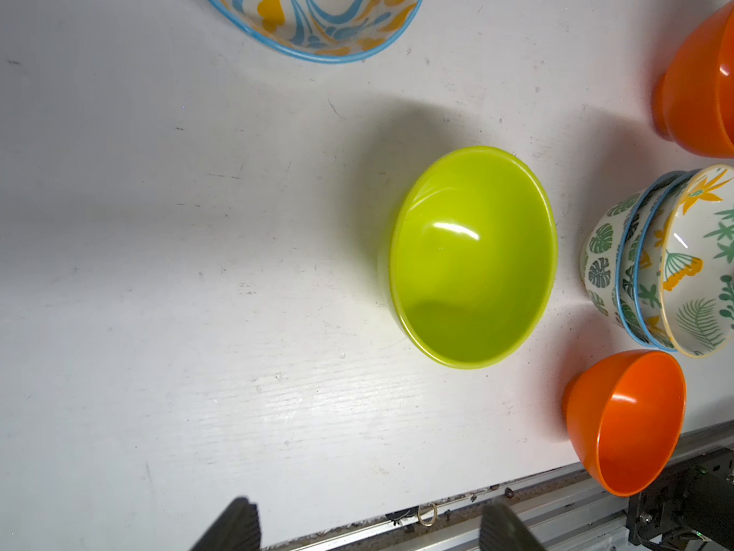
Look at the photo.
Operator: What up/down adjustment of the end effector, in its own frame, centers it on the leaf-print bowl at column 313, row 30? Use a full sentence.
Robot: Measured in the wrist cam image, the leaf-print bowl at column 313, row 30's vertical distance from the end effector's aim line is 12.7 cm up.
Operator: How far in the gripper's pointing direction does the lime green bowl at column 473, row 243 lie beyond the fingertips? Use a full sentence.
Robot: Along the tool axis, the lime green bowl at column 473, row 243 sits beyond the tool tip by 16.7 cm.
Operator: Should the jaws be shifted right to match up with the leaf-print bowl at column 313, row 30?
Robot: No.
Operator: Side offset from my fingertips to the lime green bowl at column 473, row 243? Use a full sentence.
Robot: Laterally, the lime green bowl at column 473, row 243 lies away from the gripper tips by 6.6 cm to the right.
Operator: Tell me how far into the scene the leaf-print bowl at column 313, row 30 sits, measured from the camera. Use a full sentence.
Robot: Seen from the camera, the leaf-print bowl at column 313, row 30 lies at a depth of 18.6 cm.
